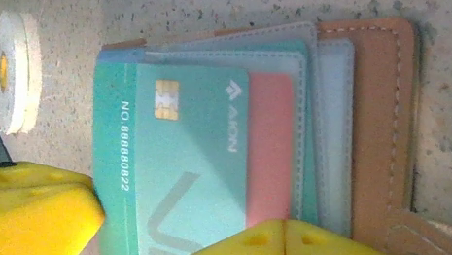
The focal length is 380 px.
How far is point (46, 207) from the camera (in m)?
0.11
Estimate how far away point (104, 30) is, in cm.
20.5
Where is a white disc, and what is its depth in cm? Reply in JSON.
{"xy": [11, 42], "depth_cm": 35.0}
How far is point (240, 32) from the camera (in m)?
0.10
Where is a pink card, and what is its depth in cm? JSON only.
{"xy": [270, 136], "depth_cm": 9.3}
